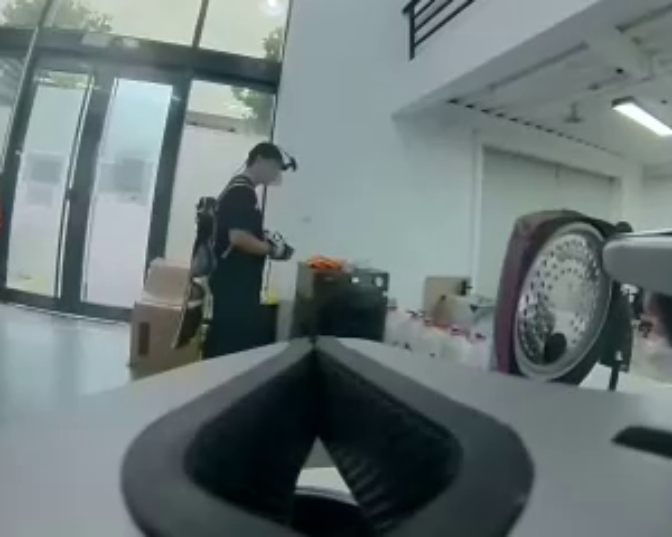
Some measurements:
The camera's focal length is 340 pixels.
Give me the range from the camera to the lid @ (565, 303). Answer in m. Tell me briefly.
=> Maybe 0.47 m.
Say the depth of pixel (229, 318). Answer in m. Answer in a sentence.
=> I'd say 1.86 m.
What's the camera depth reading for pixel (397, 144), in m? Tell me briefly.
=> Roughly 3.30 m.
